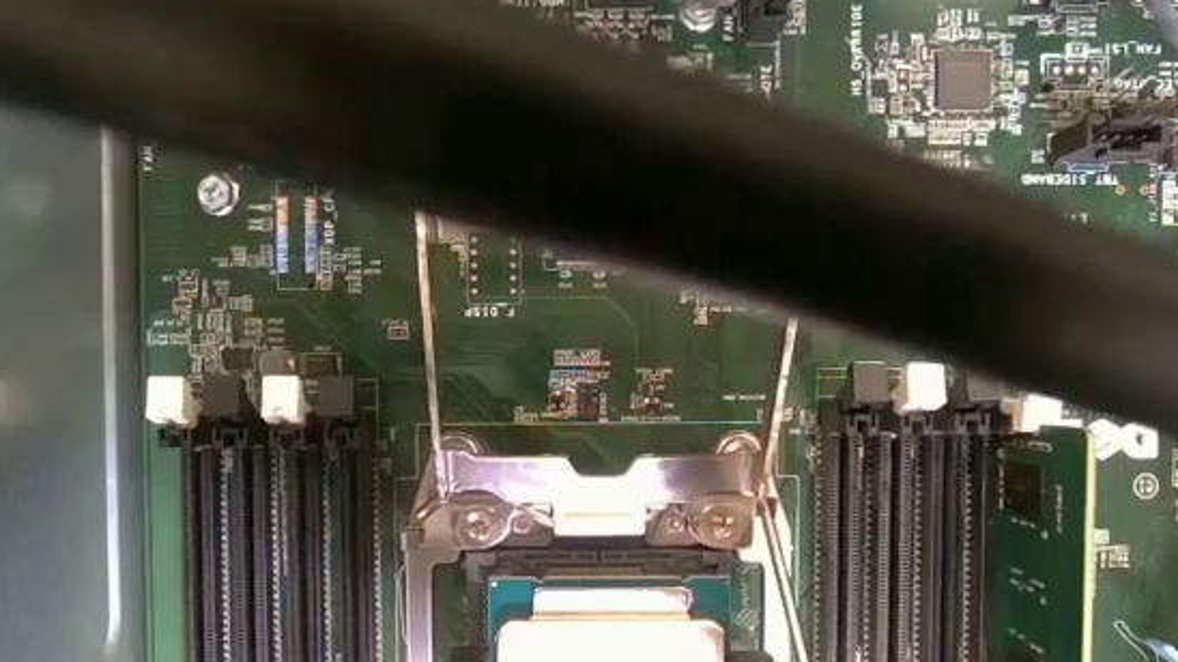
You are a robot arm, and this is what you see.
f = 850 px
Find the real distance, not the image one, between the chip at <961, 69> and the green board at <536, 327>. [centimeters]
9.7 cm
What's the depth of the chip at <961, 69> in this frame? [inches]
6.5 in
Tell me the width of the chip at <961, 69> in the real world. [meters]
0.011 m
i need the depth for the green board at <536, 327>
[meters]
0.166 m
